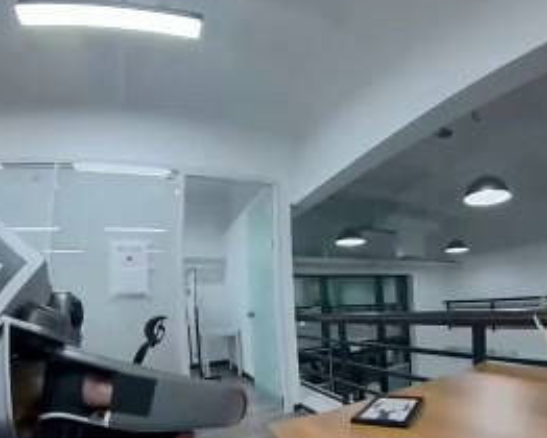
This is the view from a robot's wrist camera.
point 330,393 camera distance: 276 centimetres
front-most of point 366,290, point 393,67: Point 393,67
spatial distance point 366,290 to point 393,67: 444 centimetres
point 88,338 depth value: 249 centimetres
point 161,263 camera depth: 289 centimetres
